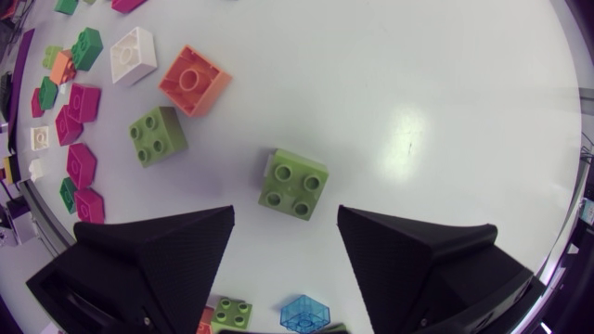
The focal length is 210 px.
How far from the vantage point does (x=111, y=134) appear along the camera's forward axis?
136 millimetres

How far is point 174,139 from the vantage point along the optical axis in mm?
118

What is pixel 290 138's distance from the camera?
129 millimetres

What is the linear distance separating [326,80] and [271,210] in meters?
0.09

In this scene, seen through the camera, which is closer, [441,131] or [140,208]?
[441,131]

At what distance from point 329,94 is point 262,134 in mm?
48

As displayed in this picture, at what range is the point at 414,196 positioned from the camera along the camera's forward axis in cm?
13.2

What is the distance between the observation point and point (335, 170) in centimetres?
13.1

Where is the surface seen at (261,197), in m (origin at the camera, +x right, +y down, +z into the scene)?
(-0.015, 0.023, 0.115)

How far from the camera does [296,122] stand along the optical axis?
0.13 meters

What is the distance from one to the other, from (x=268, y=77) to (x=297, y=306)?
17.7 centimetres

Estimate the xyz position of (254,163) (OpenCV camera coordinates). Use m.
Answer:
(-0.021, 0.005, 0.133)

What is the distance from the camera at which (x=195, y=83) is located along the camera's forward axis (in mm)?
109

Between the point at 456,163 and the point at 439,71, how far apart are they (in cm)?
7.1

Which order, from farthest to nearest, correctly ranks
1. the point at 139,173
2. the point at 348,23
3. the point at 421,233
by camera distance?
the point at 139,173 > the point at 348,23 > the point at 421,233

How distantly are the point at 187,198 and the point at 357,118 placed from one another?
0.13 meters

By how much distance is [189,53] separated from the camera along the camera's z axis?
0.337 ft

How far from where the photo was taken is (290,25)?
0.12 m

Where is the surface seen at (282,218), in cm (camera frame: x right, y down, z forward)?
(-0.4, 4.2, 13.9)

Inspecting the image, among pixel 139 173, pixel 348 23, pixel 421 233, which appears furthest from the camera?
pixel 139 173

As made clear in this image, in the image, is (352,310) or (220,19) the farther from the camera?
(352,310)

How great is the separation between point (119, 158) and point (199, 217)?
0.422ft
